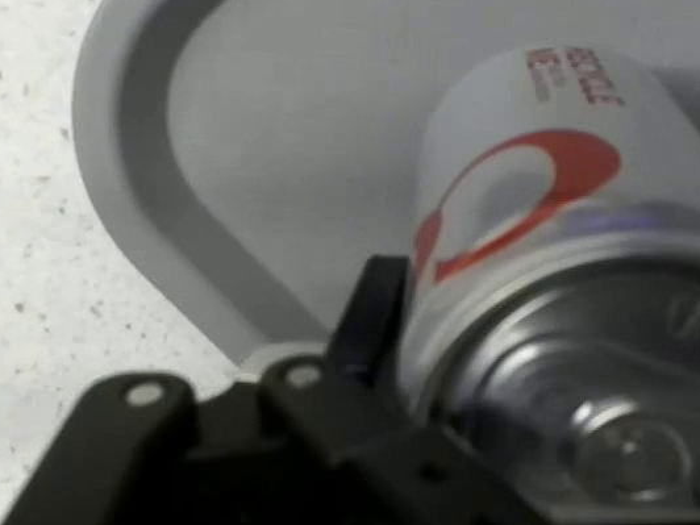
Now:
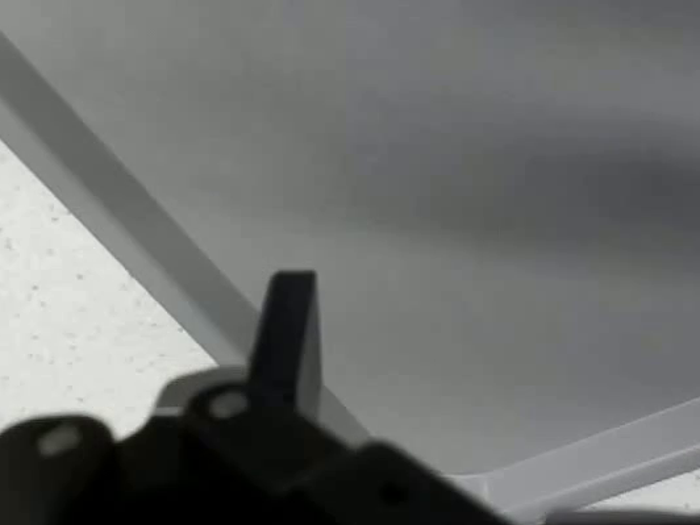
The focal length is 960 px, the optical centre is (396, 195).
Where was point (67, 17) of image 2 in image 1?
hidden
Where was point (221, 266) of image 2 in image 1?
out of view
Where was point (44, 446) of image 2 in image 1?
on the gripper
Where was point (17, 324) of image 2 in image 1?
out of view
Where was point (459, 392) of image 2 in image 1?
out of view
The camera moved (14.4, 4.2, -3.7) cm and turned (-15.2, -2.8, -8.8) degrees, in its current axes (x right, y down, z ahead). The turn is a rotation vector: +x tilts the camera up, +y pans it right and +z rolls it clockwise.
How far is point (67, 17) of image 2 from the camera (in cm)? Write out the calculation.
Same point in image 1: hidden, so can't triangulate
Depth ≈ 31.6 cm
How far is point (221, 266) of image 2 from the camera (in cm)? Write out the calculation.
Same point in image 1: out of view, so can't triangulate
Depth ≈ 36.6 cm
